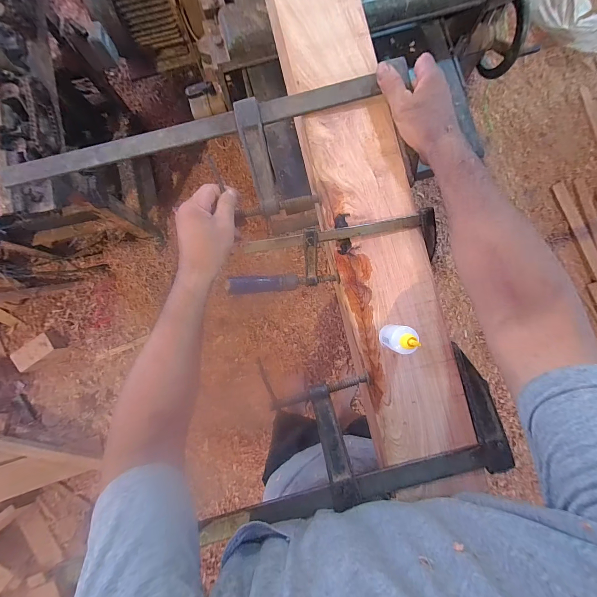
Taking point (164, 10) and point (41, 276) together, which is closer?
point (164, 10)

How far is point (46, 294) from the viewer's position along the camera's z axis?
4.460 feet

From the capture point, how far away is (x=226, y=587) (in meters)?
0.24

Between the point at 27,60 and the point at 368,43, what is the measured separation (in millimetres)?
905

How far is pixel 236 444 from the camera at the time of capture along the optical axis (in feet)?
4.49

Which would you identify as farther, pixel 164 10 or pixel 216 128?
pixel 164 10

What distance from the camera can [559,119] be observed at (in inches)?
58.31

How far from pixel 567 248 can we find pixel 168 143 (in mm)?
1915

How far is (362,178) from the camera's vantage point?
15.51 inches

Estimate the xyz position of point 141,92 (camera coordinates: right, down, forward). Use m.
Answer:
(-0.751, -0.985, 1.368)

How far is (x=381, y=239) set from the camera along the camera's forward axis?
0.39 metres

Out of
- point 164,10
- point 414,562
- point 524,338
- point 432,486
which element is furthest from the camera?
point 164,10

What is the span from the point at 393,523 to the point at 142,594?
0.736 feet

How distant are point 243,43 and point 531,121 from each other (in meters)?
1.64

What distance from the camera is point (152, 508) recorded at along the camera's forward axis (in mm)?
261

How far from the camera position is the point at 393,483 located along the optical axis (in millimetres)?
367

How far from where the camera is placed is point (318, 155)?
1.286ft

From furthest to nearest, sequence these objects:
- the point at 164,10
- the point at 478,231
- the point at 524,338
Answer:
the point at 164,10 → the point at 478,231 → the point at 524,338

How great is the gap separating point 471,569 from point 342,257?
1.042 ft

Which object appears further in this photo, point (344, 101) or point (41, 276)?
point (41, 276)

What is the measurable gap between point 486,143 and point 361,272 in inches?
65.00

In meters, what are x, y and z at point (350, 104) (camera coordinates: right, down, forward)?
(0.071, -0.268, 0.395)

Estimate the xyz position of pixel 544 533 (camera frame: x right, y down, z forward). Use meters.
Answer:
(0.180, 0.172, 0.209)
